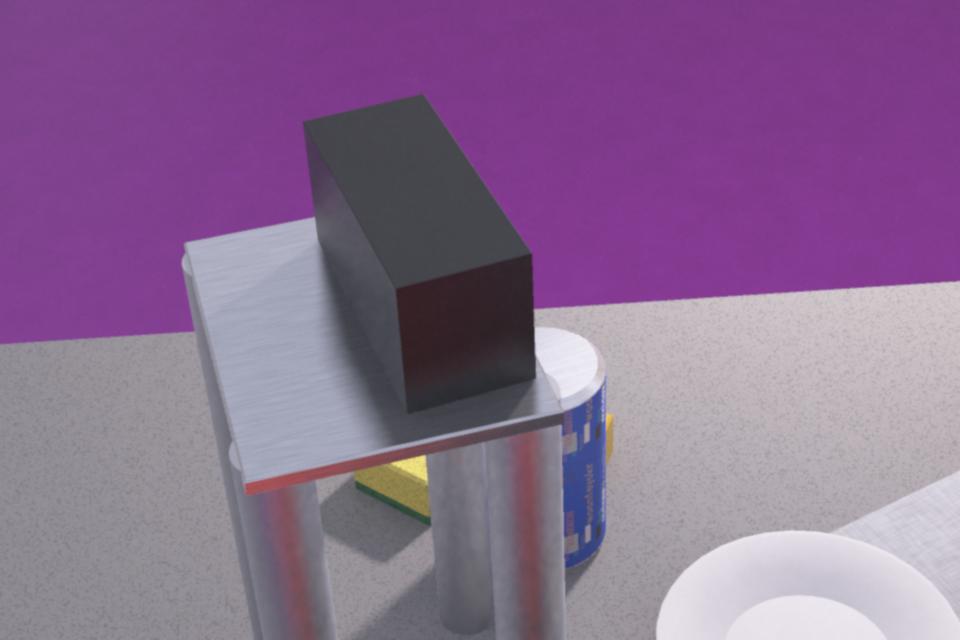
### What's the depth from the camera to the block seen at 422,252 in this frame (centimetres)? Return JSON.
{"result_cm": 62.0}

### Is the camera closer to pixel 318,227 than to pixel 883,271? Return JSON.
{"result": true}

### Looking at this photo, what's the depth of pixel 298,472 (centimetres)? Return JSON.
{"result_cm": 62.2}

